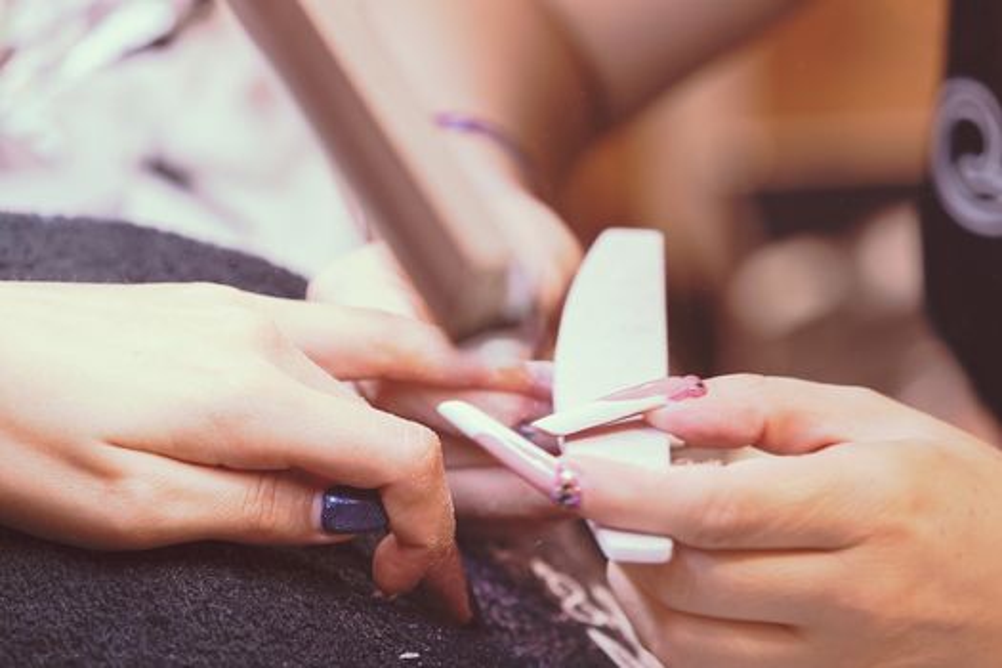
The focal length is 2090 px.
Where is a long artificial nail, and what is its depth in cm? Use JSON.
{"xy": [623, 405], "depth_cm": 42.4}
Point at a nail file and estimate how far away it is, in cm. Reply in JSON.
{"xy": [615, 363], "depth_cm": 44.0}
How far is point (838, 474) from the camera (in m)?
0.419
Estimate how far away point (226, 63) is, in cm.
55.5
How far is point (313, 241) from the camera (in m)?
0.546
